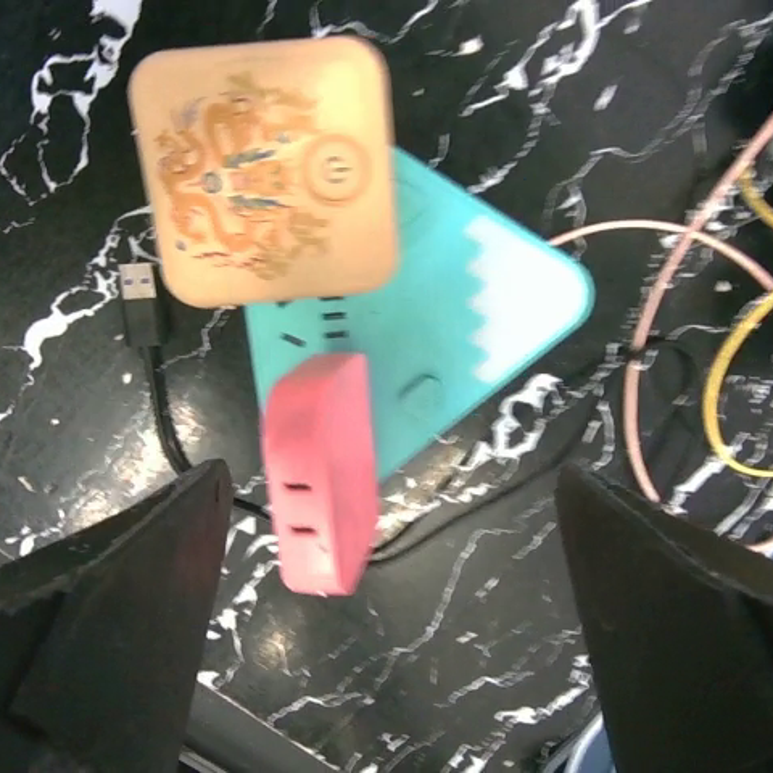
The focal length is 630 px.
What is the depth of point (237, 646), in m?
0.271
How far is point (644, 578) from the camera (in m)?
0.095
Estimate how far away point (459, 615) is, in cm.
29.6
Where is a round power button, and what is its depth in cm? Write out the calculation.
Location: (335, 160)
Edges: (336, 136), (336, 203)
Size in the image = 203 − 136 = 67 px
Actual size ≈ 1.4 cm
Depth = focal length × actual size ÷ size in the image = 630 × 1.4 ÷ 67 = 13.2 cm
